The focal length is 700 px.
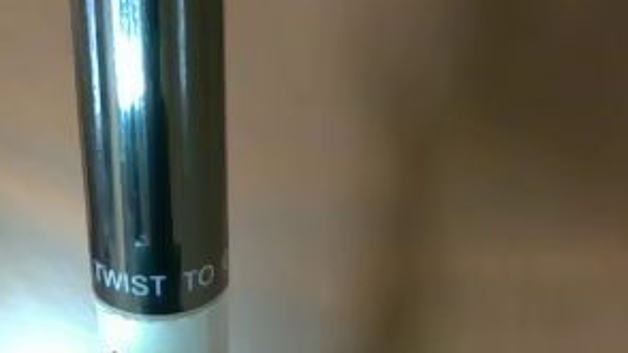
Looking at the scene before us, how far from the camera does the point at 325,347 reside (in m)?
0.204

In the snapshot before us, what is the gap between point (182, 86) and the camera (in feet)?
0.218

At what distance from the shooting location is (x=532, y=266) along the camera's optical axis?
0.672 feet

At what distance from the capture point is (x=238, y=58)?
20.4cm

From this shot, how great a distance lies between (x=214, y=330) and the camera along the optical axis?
76 mm

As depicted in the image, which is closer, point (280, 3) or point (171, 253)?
point (171, 253)

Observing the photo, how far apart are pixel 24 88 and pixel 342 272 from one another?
111 millimetres

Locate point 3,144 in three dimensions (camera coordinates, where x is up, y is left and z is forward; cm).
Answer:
(1.0, 9.6, 20.4)

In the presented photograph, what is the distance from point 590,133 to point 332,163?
6.9 cm

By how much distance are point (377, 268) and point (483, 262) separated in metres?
0.029

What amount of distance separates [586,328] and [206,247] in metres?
0.161

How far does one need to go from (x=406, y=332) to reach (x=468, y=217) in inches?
1.45

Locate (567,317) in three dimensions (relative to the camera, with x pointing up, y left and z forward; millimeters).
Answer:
(-39, -68, 205)

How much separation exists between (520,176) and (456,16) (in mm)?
47

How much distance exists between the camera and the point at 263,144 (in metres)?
0.204

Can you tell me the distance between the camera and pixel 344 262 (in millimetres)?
204

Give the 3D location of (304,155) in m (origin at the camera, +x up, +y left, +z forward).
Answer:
(0.006, 0.004, 0.204)

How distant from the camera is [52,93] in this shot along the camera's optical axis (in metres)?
0.204

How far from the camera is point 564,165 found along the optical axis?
205 millimetres

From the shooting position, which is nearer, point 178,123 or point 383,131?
point 178,123

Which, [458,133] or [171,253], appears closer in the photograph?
[171,253]
